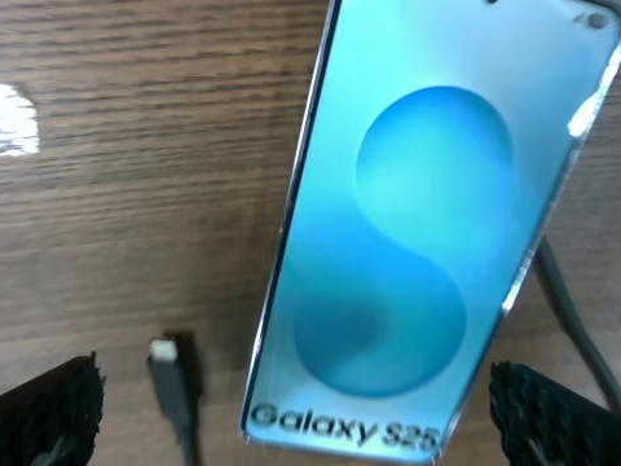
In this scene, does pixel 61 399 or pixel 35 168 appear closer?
pixel 61 399

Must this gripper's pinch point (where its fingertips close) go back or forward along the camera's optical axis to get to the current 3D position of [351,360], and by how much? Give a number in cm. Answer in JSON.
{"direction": "forward", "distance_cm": 3.0}

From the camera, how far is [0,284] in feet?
0.391

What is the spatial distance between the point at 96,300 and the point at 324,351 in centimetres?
7.0

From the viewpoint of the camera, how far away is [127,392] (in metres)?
0.136

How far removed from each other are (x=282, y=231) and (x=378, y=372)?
0.173 feet

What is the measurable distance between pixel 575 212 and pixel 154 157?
0.415 feet

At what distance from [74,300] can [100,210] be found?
0.030 m

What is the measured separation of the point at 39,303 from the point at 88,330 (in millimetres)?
16

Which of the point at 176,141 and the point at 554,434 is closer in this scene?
the point at 554,434

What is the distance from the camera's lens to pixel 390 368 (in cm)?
12.6

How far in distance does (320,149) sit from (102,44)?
0.060m

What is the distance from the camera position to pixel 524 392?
0.286 ft

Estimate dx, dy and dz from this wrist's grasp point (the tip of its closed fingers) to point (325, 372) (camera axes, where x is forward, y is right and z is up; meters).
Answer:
(0.031, 0.007, -0.008)

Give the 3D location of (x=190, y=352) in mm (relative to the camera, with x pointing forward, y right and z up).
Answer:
(133, -38, -38)

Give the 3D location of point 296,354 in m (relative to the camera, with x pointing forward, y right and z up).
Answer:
(0.124, -0.004, -0.036)

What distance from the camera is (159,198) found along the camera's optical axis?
116 millimetres

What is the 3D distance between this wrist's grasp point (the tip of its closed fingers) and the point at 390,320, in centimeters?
3.7

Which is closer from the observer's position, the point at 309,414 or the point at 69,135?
the point at 69,135

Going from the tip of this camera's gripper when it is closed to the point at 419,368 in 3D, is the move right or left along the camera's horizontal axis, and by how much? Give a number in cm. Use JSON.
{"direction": "right", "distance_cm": 3.5}

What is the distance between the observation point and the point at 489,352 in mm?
145

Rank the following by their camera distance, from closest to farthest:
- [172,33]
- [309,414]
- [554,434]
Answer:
[554,434], [172,33], [309,414]

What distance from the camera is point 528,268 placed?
0.136 meters

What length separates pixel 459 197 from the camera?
4.28 inches

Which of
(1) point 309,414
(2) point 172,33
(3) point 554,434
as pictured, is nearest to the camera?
(3) point 554,434

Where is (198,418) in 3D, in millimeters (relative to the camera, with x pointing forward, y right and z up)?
(142, -38, -63)

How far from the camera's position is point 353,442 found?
13.7 cm
